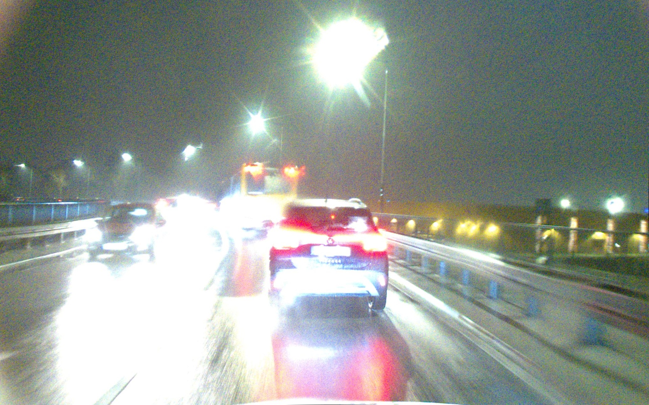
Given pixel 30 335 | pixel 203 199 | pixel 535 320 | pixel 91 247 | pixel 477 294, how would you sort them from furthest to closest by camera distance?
1. pixel 203 199
2. pixel 91 247
3. pixel 477 294
4. pixel 535 320
5. pixel 30 335

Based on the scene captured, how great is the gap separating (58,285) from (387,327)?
6558mm

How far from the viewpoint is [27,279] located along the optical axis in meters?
10.4

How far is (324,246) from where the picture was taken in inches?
268

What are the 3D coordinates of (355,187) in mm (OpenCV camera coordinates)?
(331, -140, 7029)

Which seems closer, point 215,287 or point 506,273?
point 506,273

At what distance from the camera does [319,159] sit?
6.95 metres

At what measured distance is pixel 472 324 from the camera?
6896mm

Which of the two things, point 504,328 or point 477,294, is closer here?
point 504,328

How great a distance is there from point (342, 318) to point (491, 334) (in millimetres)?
1801

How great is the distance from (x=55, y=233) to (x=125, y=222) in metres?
2.86

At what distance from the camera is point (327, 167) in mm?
6762

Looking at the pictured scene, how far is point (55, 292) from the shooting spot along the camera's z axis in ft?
30.5

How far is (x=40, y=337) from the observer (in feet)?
20.3

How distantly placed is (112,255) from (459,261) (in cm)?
965

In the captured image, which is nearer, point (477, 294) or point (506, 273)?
point (506, 273)

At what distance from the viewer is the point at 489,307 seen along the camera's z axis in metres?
7.64

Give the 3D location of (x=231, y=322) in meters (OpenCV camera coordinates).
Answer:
(-1.25, 1.49, 6.93)

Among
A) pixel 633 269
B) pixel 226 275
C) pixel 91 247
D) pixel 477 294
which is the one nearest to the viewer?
pixel 477 294

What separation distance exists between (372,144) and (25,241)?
1217cm

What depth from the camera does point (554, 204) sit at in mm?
19138

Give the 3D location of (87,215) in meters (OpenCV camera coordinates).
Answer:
(-13.93, 0.91, 31.41)

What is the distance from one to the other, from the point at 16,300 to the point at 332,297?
512cm
